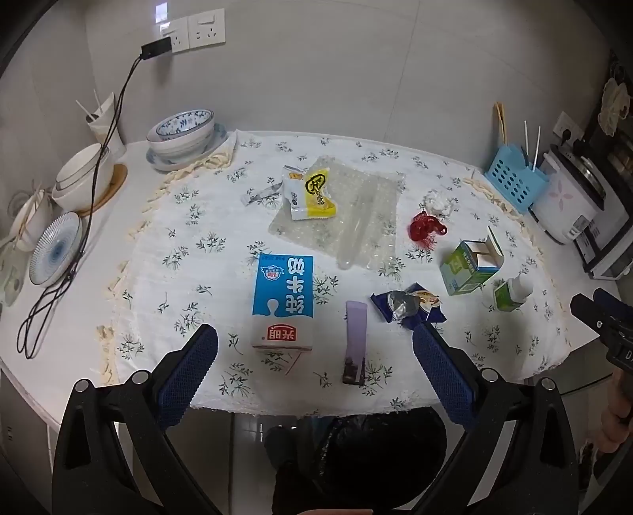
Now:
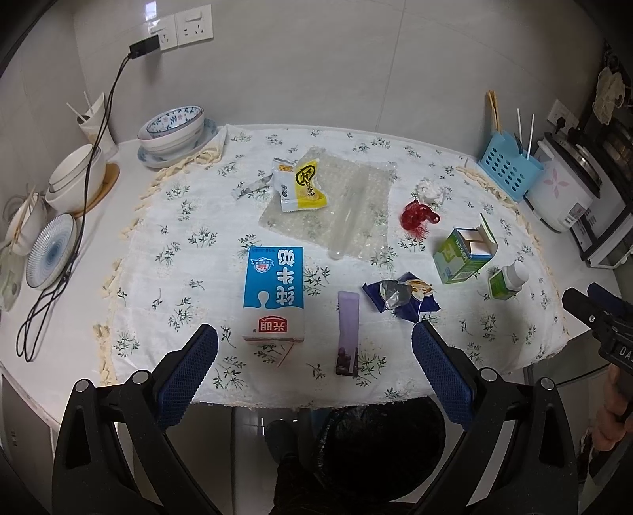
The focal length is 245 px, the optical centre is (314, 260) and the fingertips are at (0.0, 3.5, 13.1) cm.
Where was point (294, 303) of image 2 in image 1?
[303, 312]
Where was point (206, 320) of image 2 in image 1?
[213, 326]
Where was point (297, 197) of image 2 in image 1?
[307, 205]
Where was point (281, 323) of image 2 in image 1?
[290, 332]
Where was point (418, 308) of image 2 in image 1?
[425, 319]
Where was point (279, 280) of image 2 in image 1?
[288, 289]
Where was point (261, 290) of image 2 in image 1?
[270, 298]
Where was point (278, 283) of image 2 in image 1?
[288, 291]
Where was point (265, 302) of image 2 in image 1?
[274, 310]
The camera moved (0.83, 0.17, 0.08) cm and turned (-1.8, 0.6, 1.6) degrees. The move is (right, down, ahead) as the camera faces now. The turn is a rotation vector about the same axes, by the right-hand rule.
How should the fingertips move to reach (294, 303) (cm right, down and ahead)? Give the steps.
Match in image 1: (303, 312)
Lens distortion: small
Without the rotation = (303, 312) rotated by (1.8, -0.6, -1.6) degrees = (302, 304)
Disparity in x = 302 − 294 = 8 px, too small to triangulate
Estimated depth ≈ 25.2 cm
Right of the camera = (x − centre x) × depth ÷ focal length = (294 − 314) × 25.2 ÷ 245 = -2.1 cm
Down from the camera = (y − centre y) × depth ÷ focal length = (303 − 260) × 25.2 ÷ 245 = 4.4 cm
From the fingertips = (right, down, depth) − fingertips = (-2.1, 4.4, 25.2) − (0.0, 3.5, 13.1) = (-2.1, 0.9, 12.1) cm
Is that point where the fingertips would close? no
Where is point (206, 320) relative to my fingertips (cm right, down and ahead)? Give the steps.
Match in image 1: (213, 326)
Lens distortion: small
Without the rotation = (213, 326) rotated by (1.8, -0.6, -1.6) degrees = (213, 321)
Disparity in x = 213 − 206 = 7 px, too small to triangulate
Estimated depth ≈ 26.8 cm
Right of the camera ≈ -13.0 cm
Down from the camera ≈ 7.2 cm
From the fingertips = (right, down, depth) − fingertips = (-13.0, 7.2, 26.8) − (0.0, 3.5, 13.1) = (-13.0, 3.7, 13.7) cm
Is that point where the fingertips would close? no
